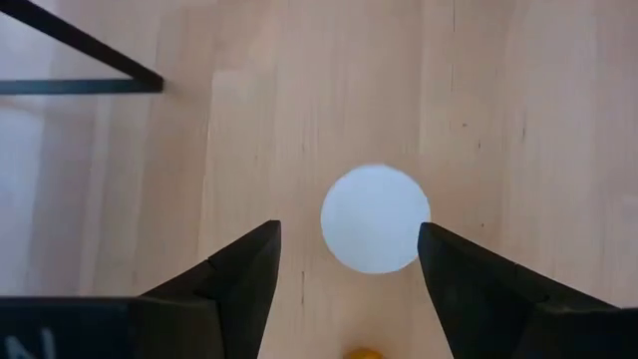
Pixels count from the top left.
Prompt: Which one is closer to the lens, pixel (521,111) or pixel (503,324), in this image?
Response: Pixel (503,324)

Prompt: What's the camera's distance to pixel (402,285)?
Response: 19.1 centimeters

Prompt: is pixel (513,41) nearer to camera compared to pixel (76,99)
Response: Yep

